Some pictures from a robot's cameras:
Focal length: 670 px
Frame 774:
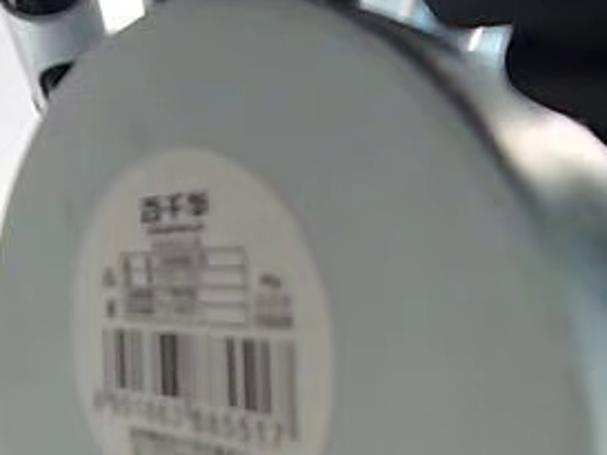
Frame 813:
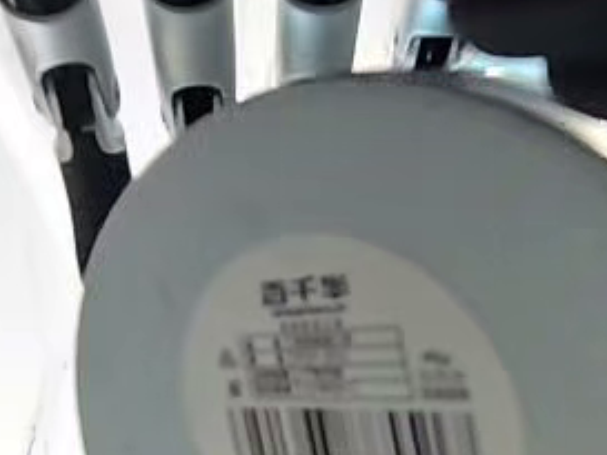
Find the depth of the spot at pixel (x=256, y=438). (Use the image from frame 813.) 107 mm.
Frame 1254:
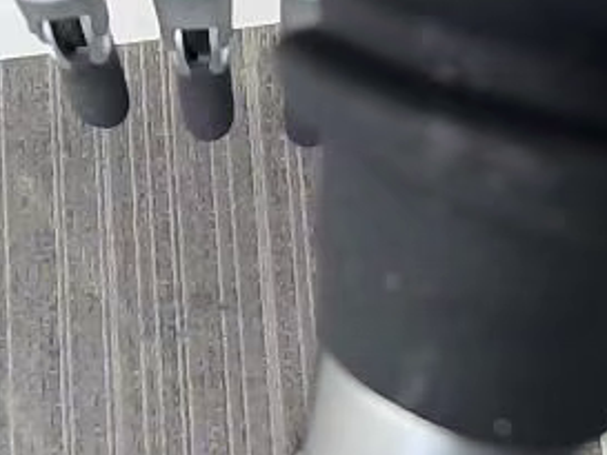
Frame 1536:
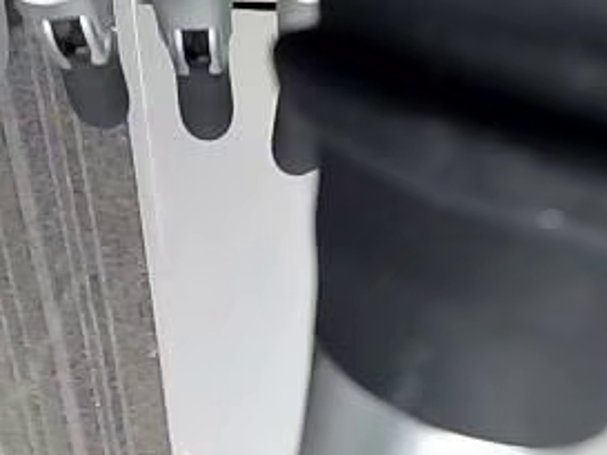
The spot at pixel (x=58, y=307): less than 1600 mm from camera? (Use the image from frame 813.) Yes.
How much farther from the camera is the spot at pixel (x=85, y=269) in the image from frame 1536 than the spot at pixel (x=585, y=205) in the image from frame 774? 635 mm.
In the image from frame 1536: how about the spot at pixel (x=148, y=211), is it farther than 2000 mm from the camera No.
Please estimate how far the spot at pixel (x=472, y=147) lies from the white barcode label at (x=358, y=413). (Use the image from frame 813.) 42 mm.
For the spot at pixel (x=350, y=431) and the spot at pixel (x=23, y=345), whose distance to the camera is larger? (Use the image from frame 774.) The spot at pixel (x=23, y=345).
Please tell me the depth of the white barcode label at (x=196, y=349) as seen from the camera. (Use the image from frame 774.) 79 mm.
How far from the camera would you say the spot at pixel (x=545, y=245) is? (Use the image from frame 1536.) 55 mm.
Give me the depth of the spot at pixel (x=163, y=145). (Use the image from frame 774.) 80 mm.
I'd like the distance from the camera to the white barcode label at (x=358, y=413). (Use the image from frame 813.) 97 mm.
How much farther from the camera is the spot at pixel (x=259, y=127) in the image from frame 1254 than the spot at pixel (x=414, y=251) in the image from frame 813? 541 mm.
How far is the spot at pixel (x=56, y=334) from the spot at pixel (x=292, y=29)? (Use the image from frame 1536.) 717 mm.
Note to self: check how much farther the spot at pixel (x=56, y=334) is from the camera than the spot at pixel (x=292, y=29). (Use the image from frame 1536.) 655 mm.
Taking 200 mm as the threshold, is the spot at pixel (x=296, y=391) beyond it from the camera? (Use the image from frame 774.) No.
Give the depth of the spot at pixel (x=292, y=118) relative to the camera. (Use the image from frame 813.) 93 mm.
